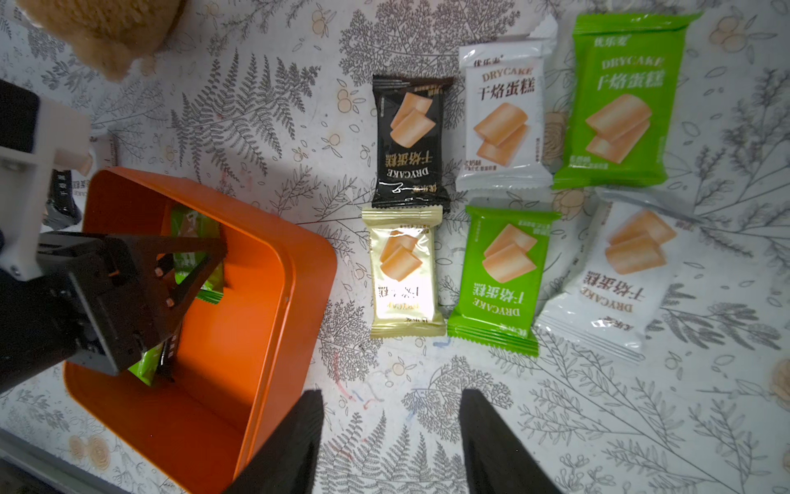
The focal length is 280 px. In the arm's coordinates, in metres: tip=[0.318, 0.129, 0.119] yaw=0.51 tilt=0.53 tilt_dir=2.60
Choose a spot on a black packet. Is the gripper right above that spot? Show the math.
Black packet: pixel (410, 167)
Where the gripper would land: (431, 328)
Offset right in the image ≈ -0.013 m
Offset up in the image ≈ 0.098 m
Image right, in the arm's axes = (cos(yaw), sin(yaw)) = (cos(0.51), sin(0.51)) = (0.873, 0.488)
Image up, in the arm's axes = (-sin(yaw), cos(yaw)) = (-0.488, 0.873)
Move = offset right · image right + offset up · image up = -0.013 · (0.873, 0.488) + 0.098 · (-0.488, 0.873) = (-0.059, 0.079) m
Target = tip + move = (0.318, 0.129) + (-0.059, 0.079) = (0.259, 0.208) m
Distance to move = √((-0.059)² + 0.079²) = 0.099 m
Lined up (within 0.02 m)? 0.099 ≥ 0.02, so no
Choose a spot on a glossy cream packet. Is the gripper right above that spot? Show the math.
Glossy cream packet: pixel (399, 229)
Where the gripper would land: (431, 328)
Offset right in the image ≈ -0.019 m
Offset up in the image ≈ 0.060 m
Image right, in the arm's axes = (cos(yaw), sin(yaw)) = (cos(0.51), sin(0.51)) = (0.873, 0.488)
Image up, in the arm's axes = (-sin(yaw), cos(yaw)) = (-0.488, 0.873)
Move = offset right · image right + offset up · image up = -0.019 · (0.873, 0.488) + 0.060 · (-0.488, 0.873) = (-0.046, 0.043) m
Target = tip + move = (0.318, 0.129) + (-0.046, 0.043) = (0.272, 0.172) m
Distance to move = √((-0.046)² + 0.043²) = 0.063 m
Lined up (within 0.02 m)? 0.063 ≥ 0.02, so no
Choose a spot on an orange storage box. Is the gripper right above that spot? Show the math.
Orange storage box: pixel (198, 424)
Where the gripper would land: (431, 328)
Offset right in the image ≈ -0.210 m
Offset up in the image ≈ -0.100 m
Image right, in the arm's axes = (cos(yaw), sin(yaw)) = (cos(0.51), sin(0.51)) = (0.873, 0.488)
Image up, in the arm's axes = (-sin(yaw), cos(yaw)) = (-0.488, 0.873)
Move = offset right · image right + offset up · image up = -0.210 · (0.873, 0.488) + (-0.100) · (-0.488, 0.873) = (-0.135, -0.190) m
Target = tip + move = (0.318, 0.129) + (-0.135, -0.190) = (0.183, -0.061) m
Distance to move = √((-0.135)² + (-0.190)²) = 0.233 m
Lined up (within 0.02 m)? 0.233 ≥ 0.02, so no
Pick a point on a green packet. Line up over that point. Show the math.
Green packet: pixel (492, 316)
Where the gripper would land: (431, 328)
Offset right in the image ≈ 0.038 m
Offset up in the image ≈ 0.011 m
Image right, in the arm's axes = (cos(yaw), sin(yaw)) = (cos(0.51), sin(0.51)) = (0.873, 0.488)
Image up, in the arm's axes = (-sin(yaw), cos(yaw)) = (-0.488, 0.873)
Move = offset right · image right + offset up · image up = 0.038 · (0.873, 0.488) + 0.011 · (-0.488, 0.873) = (0.028, 0.028) m
Target = tip + move = (0.318, 0.129) + (0.028, 0.028) = (0.346, 0.157) m
Distance to move = √(0.028² + 0.028²) = 0.040 m
Lined up before the move (within 0.02 m)? 0.040 ≥ 0.02, so no
